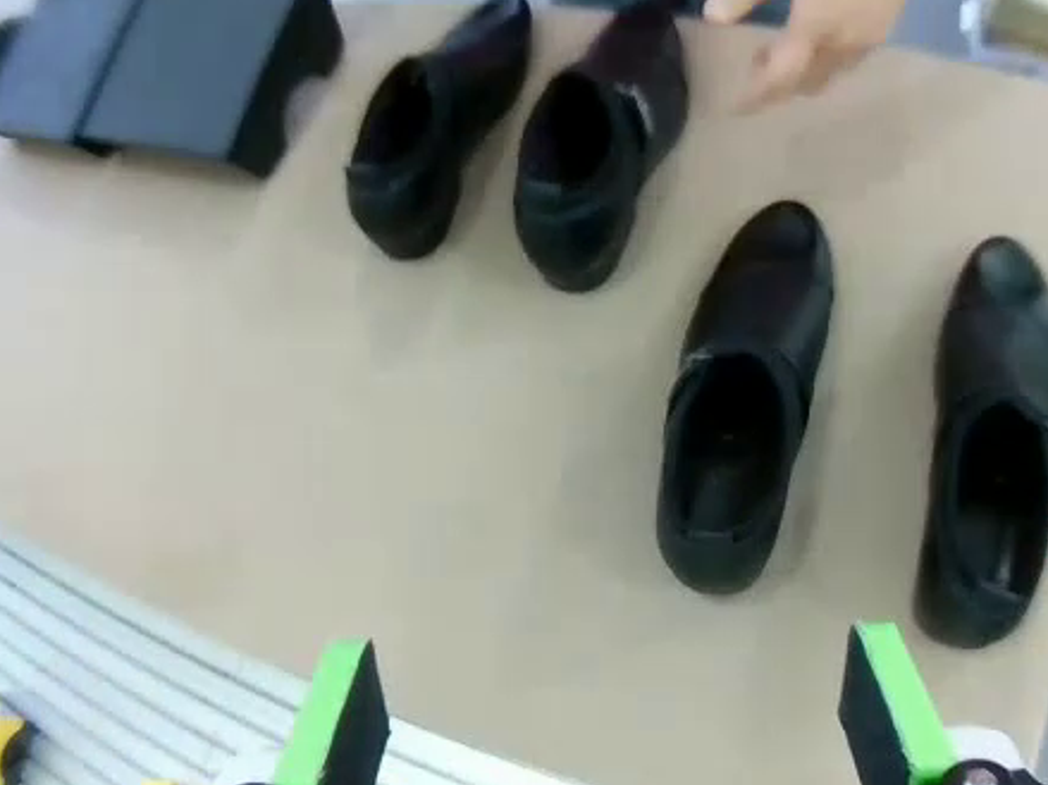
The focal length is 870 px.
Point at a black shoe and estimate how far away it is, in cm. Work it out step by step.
Position in the image: (738, 404)
Edges: (679, 379), (806, 412)
Apparent span = √((806 − 679)² + (412 − 379)²) = 131 px
Physical span ≈ 7.5 cm
Distance from the camera = focal length × physical span ÷ apparent span = 870 × 7.5 ÷ 131 = 49.8 cm
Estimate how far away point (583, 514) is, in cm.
55.5
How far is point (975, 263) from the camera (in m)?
0.537
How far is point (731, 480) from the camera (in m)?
0.507
